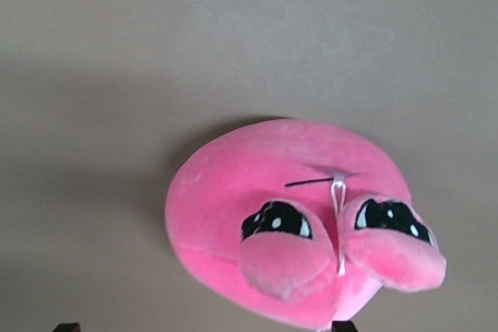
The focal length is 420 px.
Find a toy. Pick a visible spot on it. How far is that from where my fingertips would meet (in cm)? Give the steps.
Where the fingertips would meet: pixel (207, 328), depth ≈ 16.4 cm
Toy: pixel (244, 205), depth ≈ 26.1 cm
Forward = object depth - fingertip depth = 26.1 - 16.4 = 9.7 cm
Right of the fingertips ≈ 1.6 cm
Down from the fingertips ≈ -4.0 cm
Total distance = √(forward² + right² + down²) = √(9.7² + 1.6² + (-4.0)²) = 10.6 cm
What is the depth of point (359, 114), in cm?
37.7
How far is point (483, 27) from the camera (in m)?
0.365
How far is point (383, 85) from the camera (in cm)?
37.1
